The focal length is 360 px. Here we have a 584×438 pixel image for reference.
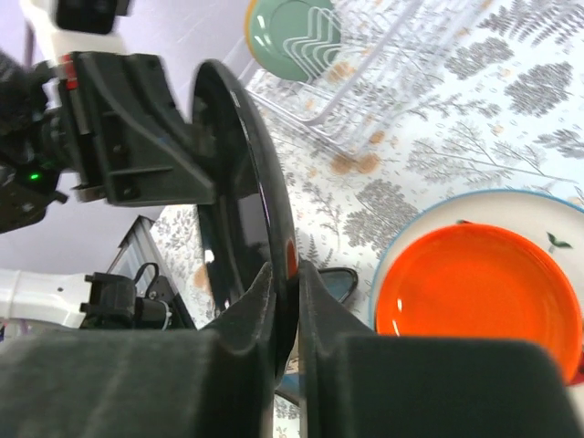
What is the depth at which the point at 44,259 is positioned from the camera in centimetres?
77.3

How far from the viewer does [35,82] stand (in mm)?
267

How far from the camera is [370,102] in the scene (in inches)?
19.79

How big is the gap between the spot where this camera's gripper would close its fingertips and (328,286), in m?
0.26

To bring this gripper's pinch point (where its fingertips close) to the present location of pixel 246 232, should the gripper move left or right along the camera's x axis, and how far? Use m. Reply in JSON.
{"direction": "left", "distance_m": 0.026}

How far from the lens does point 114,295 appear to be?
0.52 meters

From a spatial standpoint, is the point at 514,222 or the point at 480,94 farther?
the point at 480,94

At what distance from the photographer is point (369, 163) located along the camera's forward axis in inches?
18.23

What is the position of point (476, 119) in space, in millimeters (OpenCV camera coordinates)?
(201, -113, 388)

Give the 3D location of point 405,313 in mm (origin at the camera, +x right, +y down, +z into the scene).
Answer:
(101, 80, 317)

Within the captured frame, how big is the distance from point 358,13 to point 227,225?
1.760ft

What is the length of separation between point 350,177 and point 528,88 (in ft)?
0.70

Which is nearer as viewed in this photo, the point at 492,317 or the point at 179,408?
the point at 179,408

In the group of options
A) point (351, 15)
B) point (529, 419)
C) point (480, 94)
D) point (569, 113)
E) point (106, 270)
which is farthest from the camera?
point (106, 270)

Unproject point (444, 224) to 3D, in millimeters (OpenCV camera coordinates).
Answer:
(146, 1, 341)

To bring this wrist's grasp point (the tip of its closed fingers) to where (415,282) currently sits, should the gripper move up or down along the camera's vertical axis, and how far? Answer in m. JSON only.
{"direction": "down", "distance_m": 0.034}

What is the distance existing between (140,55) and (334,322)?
24.3cm

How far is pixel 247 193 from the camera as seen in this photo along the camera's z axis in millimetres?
206

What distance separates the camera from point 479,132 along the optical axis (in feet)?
1.25

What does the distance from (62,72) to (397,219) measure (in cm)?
33.3

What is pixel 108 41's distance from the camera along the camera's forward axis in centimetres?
25.0

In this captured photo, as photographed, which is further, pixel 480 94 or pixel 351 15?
pixel 351 15

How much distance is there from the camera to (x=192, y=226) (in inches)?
27.01

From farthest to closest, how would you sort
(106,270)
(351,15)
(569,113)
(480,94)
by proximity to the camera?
(106,270), (351,15), (480,94), (569,113)

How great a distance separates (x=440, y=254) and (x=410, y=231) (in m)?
0.05

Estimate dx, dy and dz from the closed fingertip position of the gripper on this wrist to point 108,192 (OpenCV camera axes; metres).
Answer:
(-0.124, -0.040, 0.094)

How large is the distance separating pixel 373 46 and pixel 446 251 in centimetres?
37.6
